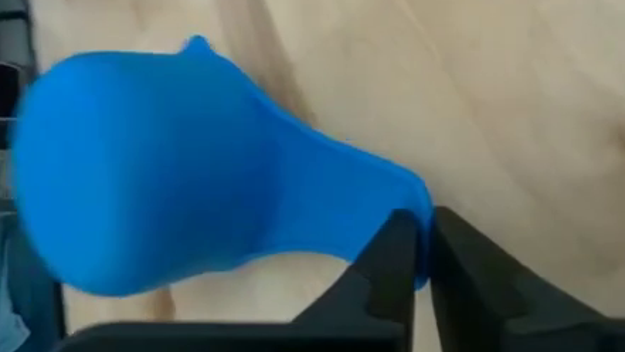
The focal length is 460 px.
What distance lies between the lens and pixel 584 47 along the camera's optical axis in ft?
0.304

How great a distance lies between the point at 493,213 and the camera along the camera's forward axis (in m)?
0.104

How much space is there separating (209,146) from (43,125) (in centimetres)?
5.2

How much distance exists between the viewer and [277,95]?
157 mm

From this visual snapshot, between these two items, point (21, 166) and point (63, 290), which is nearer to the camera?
point (21, 166)

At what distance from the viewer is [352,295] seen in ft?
0.217

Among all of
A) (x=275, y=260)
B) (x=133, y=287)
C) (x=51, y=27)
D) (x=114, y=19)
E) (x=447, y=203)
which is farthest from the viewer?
(x=51, y=27)

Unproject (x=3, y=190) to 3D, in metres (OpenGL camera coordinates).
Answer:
(-0.183, -0.008, -0.300)

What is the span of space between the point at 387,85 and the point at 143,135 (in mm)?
66

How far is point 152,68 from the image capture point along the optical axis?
0.443ft

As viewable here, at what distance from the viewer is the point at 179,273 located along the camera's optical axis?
0.137 m

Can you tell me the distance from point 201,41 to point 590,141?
0.413 feet

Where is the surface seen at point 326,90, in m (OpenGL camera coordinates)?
(0.005, 0.027, -0.143)

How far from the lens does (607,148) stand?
89 millimetres

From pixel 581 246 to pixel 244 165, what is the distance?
0.088 meters

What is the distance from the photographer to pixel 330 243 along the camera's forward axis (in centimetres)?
13.0

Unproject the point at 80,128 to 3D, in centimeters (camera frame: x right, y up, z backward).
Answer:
(-6.1, 1.3, -13.0)

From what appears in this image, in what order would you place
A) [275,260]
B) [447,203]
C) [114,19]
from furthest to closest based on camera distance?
[114,19], [275,260], [447,203]

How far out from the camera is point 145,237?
12.5 cm

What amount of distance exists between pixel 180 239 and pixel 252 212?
0.067ft

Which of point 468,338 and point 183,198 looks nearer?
point 468,338

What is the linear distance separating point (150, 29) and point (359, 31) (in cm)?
12.3

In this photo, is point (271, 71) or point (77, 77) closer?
point (77, 77)
